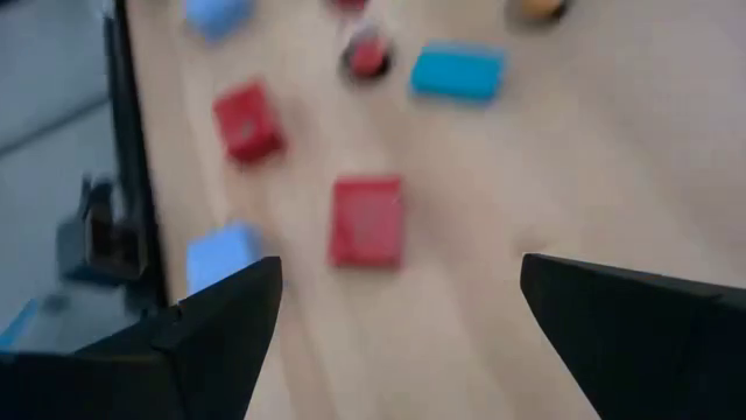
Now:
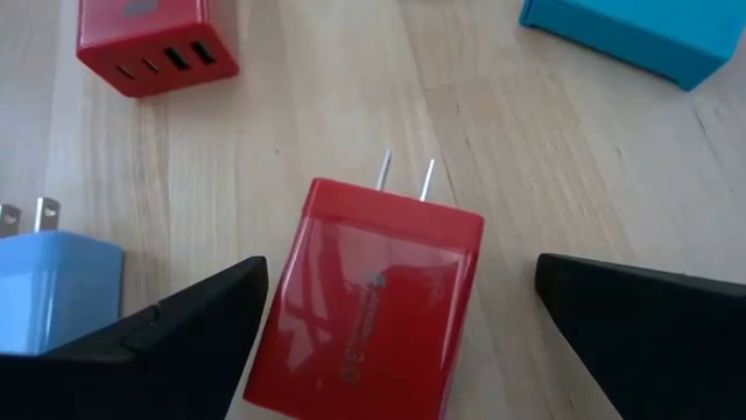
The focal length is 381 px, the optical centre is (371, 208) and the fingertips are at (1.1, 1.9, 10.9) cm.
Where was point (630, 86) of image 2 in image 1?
[465, 110]
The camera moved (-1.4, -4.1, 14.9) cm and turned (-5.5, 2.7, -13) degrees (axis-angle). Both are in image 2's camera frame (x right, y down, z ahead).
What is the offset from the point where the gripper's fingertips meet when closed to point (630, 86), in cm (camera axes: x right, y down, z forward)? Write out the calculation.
In image 1: (465, 110)
Lens distortion: small
With the camera's turn undone = (465, 110) rotated by (5.5, -2.7, 13) degrees = (473, 94)
Parallax in x = 473 - 630 = -157 px
Pixels from centre = 473 - 371 = 102 px
Depth = (focal length · move right - pixels from centre · move ahead) / parallax = (381 · (-1.4) - 102 · 14.9) / (-157) = (-533.4 - 1519.8) / (-157) = -2053.2 / (-157) = 13.1 cm
Right of the camera = (x - centre x) · depth / focal length = (630 - 371) · 13.1 / 381 = 8.9 cm
Down from the camera = (y - centre y) · depth / focal length = (86 - 208) · 13.1 / 381 = -4.2 cm
From the fingertips = (right, down, depth) - fingertips = (8.9, -4.2, 13.1) - (1.1, 1.9, 10.9) = (7.8, -6.1, 2.2) cm
Between the fingers? no
